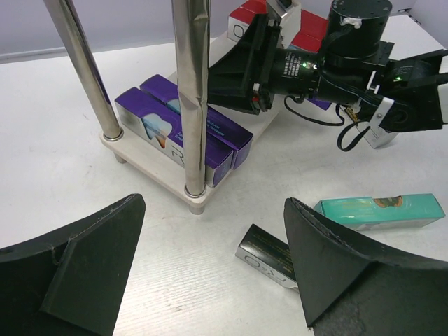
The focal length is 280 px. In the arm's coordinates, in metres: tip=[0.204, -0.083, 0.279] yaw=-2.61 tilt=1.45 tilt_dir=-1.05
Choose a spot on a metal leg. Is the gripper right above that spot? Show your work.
Metal leg: at (63, 12)
Going straight down, the gripper lands at: (205, 287)
Error right in the image ≈ -0.141 m
Error up in the image ≈ 0.186 m
Image right, in the arm's axes = (cos(yaw), sin(yaw)) = (cos(-2.61), sin(-2.61)) = (-0.862, -0.507)
Image up, in the arm's axes = (-sin(yaw), cos(yaw)) = (0.507, -0.862)
Move = error right · image right + error up · image up = -0.141 · (-0.862, -0.507) + 0.186 · (0.507, -0.862) = (0.216, -0.089) m
Target = tip + move = (0.204, -0.083) + (0.216, -0.089) = (0.420, -0.172) m
Length of the move = √(0.216² + (-0.089)²) = 0.234 m
Lined up (within 0.02 m)? 0.234 ≥ 0.02, so no
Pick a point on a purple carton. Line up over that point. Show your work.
Purple carton: at (142, 113)
Going straight down, the gripper lands at: (205, 287)
Error right in the image ≈ -0.097 m
Error up in the image ≈ 0.203 m
Image right, in the arm's axes = (cos(yaw), sin(yaw)) = (cos(-2.61), sin(-2.61)) = (-0.862, -0.507)
Image up, in the arm's axes = (-sin(yaw), cos(yaw)) = (0.507, -0.862)
Move = error right · image right + error up · image up = -0.097 · (-0.862, -0.507) + 0.203 · (0.507, -0.862) = (0.187, -0.126) m
Target = tip + move = (0.204, -0.083) + (0.187, -0.126) = (0.391, -0.209) m
Length of the move = √(0.187² + (-0.126)²) = 0.225 m
Lined up before the move (within 0.02 m)? 0.225 ≥ 0.02, so no
